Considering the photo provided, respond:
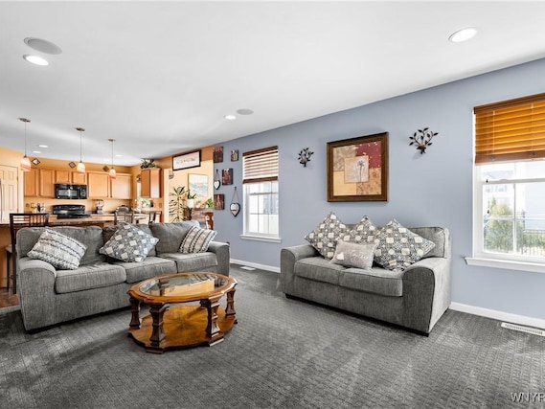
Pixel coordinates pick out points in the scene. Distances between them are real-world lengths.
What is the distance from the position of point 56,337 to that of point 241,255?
3.46m

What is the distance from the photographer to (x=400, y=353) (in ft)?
7.65

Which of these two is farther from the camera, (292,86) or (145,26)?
(292,86)

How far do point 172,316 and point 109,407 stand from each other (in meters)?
1.25

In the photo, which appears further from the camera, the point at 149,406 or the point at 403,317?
the point at 403,317

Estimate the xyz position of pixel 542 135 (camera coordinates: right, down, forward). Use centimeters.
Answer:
(257, -66, 290)

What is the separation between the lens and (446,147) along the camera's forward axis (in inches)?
133

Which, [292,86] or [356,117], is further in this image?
[356,117]

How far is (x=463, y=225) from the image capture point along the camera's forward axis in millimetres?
3280

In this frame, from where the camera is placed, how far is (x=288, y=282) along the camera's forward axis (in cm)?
360

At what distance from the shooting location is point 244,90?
3441mm

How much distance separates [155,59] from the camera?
2.68 meters

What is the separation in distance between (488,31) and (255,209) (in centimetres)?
409

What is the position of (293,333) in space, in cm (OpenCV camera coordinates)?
(19, 116, 266)

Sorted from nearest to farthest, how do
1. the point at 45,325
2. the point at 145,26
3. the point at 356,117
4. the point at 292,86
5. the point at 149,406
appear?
the point at 149,406 → the point at 145,26 → the point at 45,325 → the point at 292,86 → the point at 356,117

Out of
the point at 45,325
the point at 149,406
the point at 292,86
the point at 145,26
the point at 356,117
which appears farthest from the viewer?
the point at 356,117

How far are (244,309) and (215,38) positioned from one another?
2648 millimetres

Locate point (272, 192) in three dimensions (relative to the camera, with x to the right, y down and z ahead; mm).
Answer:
(-7, -225, 5293)

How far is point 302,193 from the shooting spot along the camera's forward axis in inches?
187

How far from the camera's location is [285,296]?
3685 mm

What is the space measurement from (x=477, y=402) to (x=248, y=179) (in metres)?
4.48

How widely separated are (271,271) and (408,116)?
316cm

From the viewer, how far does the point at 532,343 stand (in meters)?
2.53
